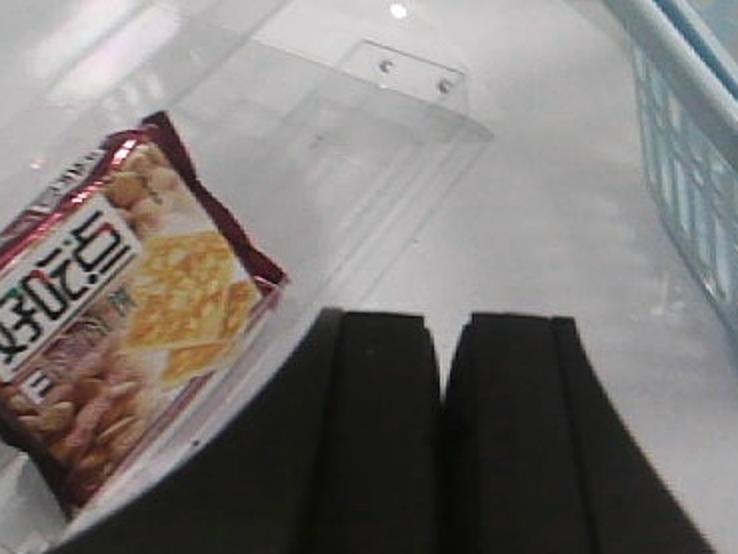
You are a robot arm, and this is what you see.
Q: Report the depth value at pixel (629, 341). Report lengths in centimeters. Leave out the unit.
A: 48.3
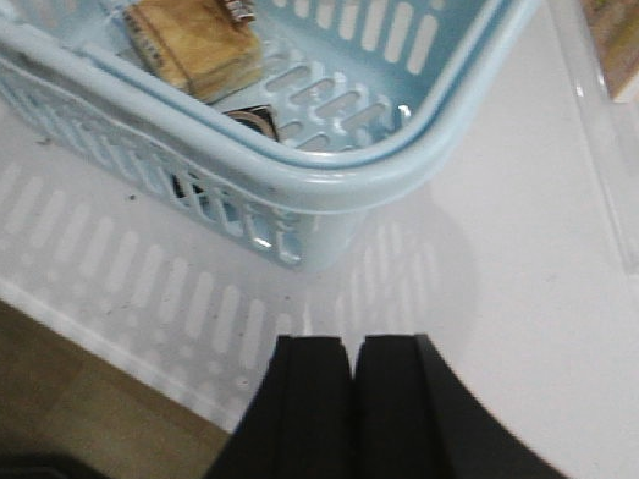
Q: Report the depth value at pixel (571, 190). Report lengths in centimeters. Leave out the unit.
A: 43.4
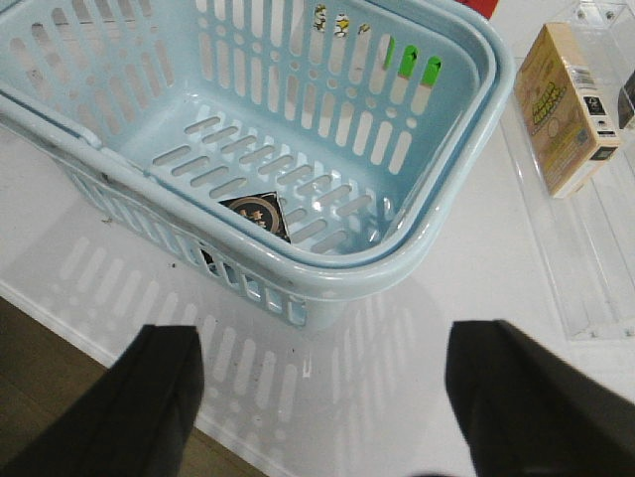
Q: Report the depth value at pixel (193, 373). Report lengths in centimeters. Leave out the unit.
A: 10.4
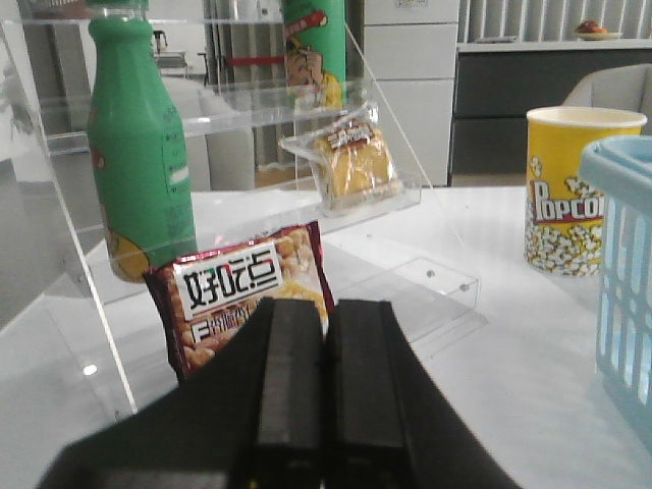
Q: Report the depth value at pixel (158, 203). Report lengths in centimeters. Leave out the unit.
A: 35.9
